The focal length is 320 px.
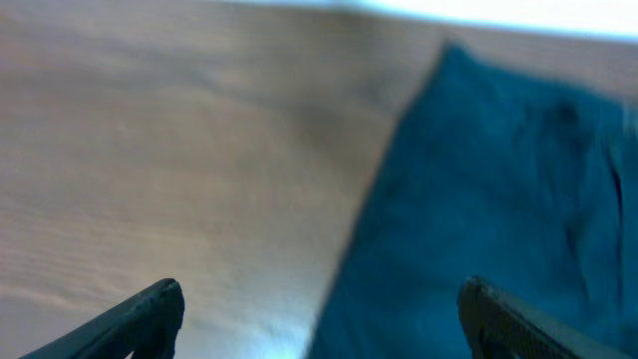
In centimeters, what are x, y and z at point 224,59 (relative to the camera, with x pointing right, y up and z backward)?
(-10.6, 13.3, -35.5)

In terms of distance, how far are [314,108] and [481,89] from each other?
180mm

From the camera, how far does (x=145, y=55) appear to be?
1.172ft

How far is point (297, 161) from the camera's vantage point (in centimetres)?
33.3

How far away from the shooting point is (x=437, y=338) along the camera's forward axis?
30.0 cm

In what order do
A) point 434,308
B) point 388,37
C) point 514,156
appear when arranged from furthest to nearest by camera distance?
point 388,37 → point 514,156 → point 434,308

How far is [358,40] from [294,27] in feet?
0.24

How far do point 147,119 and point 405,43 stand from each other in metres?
0.29

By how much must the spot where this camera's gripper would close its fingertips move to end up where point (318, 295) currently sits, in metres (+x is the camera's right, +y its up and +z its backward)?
(-0.002, -0.077, -0.214)

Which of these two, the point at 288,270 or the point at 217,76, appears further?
the point at 217,76

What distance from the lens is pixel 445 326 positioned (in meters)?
0.30

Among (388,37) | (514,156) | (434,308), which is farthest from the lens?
(388,37)

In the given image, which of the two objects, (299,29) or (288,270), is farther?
(299,29)

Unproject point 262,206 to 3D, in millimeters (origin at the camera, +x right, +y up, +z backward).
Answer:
(-59, -27, -325)

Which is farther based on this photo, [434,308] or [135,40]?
[135,40]

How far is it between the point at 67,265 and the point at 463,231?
1.288 feet

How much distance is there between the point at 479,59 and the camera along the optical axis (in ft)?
1.15

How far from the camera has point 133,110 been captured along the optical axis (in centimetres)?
34.6

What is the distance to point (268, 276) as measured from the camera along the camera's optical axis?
0.31m

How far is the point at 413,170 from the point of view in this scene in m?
0.33

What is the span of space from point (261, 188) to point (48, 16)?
0.32m

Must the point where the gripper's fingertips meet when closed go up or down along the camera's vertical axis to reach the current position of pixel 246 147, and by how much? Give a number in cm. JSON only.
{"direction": "up", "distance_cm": 6.8}

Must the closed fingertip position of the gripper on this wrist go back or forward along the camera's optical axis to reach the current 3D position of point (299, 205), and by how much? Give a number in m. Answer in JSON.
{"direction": "forward", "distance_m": 0.230}

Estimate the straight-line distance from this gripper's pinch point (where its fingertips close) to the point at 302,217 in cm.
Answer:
22.8

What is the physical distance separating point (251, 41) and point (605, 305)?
444mm

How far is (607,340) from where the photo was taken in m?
0.30

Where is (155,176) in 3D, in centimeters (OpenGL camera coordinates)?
(-17.2, 0.4, -33.2)
